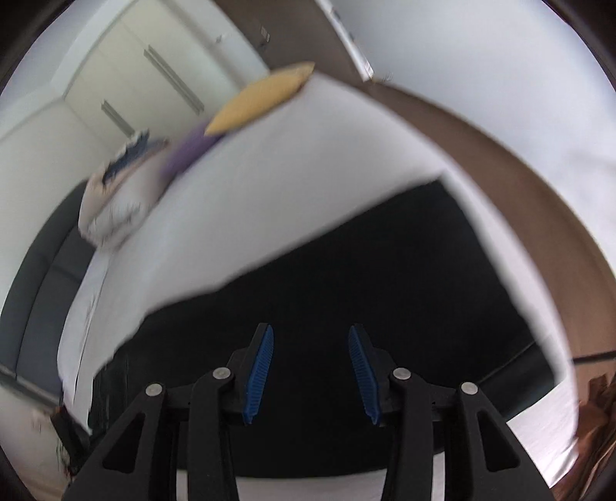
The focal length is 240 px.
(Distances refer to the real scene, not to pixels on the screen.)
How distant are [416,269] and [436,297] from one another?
32 millimetres

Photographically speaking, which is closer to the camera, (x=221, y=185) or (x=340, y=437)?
(x=340, y=437)

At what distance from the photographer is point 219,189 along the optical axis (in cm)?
56.8

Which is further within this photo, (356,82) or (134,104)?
(356,82)

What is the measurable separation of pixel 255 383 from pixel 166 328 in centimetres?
32.3

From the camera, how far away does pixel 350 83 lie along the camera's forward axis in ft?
7.523

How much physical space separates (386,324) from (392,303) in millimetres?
18

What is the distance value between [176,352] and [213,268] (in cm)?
15.7

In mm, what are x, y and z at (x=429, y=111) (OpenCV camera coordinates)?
(932, -1155, 1350)

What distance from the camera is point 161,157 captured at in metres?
1.077

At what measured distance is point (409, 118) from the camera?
1413 millimetres

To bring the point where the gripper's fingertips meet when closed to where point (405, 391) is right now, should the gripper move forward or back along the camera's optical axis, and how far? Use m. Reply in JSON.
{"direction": "back", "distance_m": 0.065}

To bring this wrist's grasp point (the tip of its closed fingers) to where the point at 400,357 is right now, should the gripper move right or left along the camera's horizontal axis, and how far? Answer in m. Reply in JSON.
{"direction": "right", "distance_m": 0.069}

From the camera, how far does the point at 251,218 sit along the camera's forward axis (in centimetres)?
40.3

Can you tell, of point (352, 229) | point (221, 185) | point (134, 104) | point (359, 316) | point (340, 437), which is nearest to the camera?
point (340, 437)

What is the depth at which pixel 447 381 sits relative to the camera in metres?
0.128

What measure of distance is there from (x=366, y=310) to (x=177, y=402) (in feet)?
0.531

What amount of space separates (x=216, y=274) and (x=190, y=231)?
23.5 centimetres

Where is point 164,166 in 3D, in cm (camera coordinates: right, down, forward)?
(-79.4, -54.3, 107.0)

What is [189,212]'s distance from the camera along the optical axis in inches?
24.06

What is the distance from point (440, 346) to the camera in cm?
14.5

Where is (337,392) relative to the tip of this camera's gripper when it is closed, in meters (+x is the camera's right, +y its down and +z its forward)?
(0.023, 0.064, 0.035)

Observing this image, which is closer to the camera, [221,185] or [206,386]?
[206,386]

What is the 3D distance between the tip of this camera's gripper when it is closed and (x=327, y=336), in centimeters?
7.5

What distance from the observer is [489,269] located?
15.4 centimetres

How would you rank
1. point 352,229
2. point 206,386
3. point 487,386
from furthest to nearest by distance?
point 352,229 > point 487,386 > point 206,386

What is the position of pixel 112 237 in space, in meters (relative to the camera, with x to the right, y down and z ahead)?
(-1.147, -0.156, 1.049)
